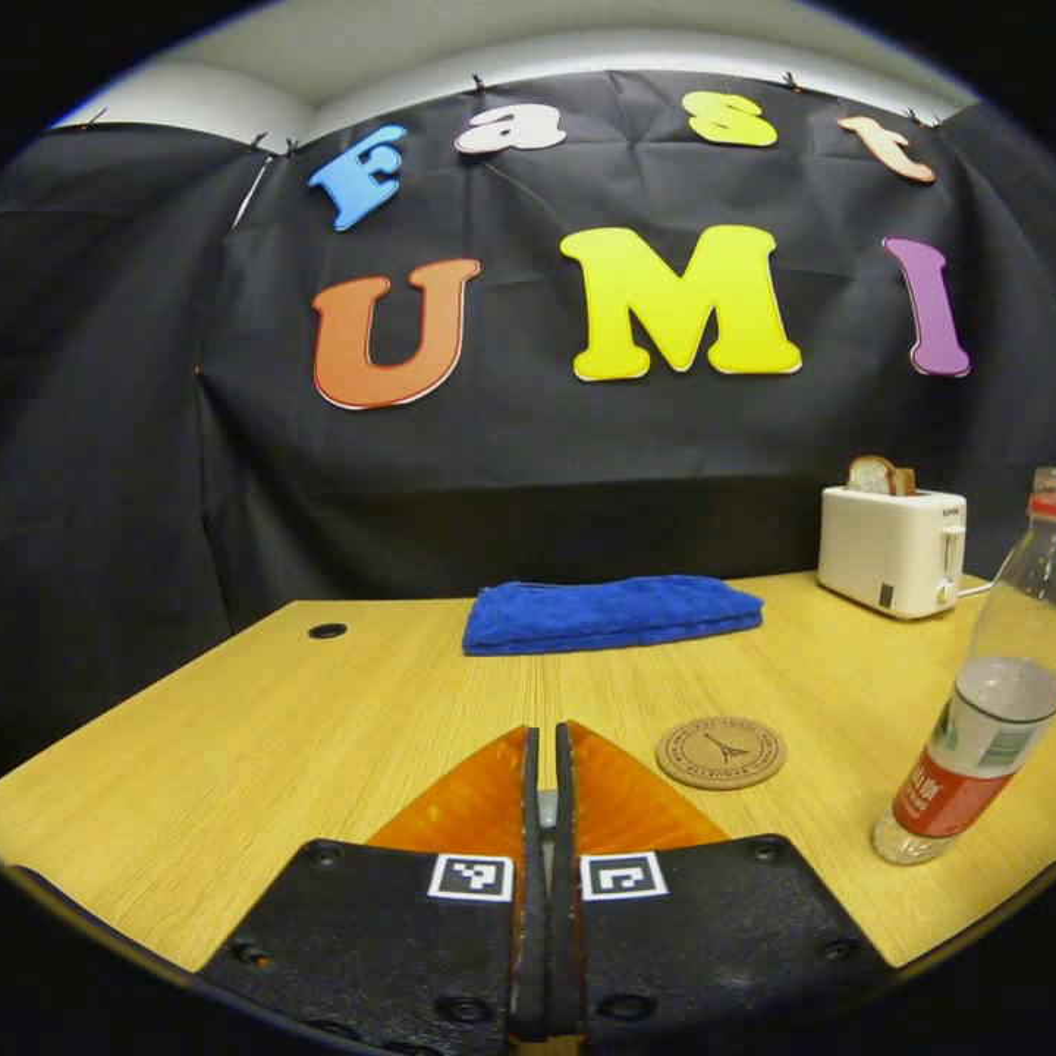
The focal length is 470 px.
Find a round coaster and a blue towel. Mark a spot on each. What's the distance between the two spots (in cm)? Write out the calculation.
Round coaster: at (722, 753), depth ≈ 27.6 cm
Blue towel: at (533, 618), depth ≈ 51.3 cm
Offset across the image ≈ 15.3 cm
Depth offset = 51.3 − 27.6 = 23.7 cm
Straight-line distance = √(offset across the image² + depth offset²) = √(15.3² + 23.7²) = 28.2 cm
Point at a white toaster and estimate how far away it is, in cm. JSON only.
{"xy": [891, 547], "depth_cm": 43.0}
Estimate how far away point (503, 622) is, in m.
0.513
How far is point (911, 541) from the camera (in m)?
0.400
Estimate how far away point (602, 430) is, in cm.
64.4
